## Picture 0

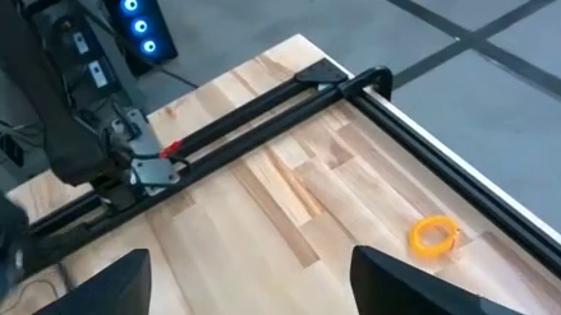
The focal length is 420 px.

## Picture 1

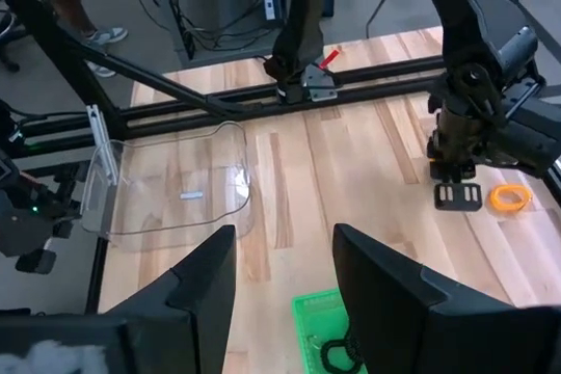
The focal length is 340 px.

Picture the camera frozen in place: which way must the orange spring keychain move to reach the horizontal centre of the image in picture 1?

left

